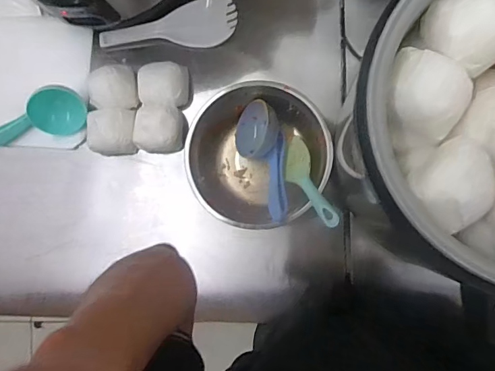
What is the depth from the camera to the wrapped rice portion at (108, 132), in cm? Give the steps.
Edges: (86, 132), (133, 132)
Physical span across the view ≈ 8.4 cm
Span in pixels = 133 - 86 = 47 px
Focal length ≈ 420 px
Depth = focal length * physical span / span in pixels = 420 * 8.4 / 47 = 75.1 cm
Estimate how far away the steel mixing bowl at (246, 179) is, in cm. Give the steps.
Edges: (183, 155), (333, 155)
Physical span across the view ≈ 25.2 cm
Span in pixels = 333 - 183 = 150 px
Depth = focal length * physical span / span in pixels = 420 * 25.2 / 150 = 70.6 cm
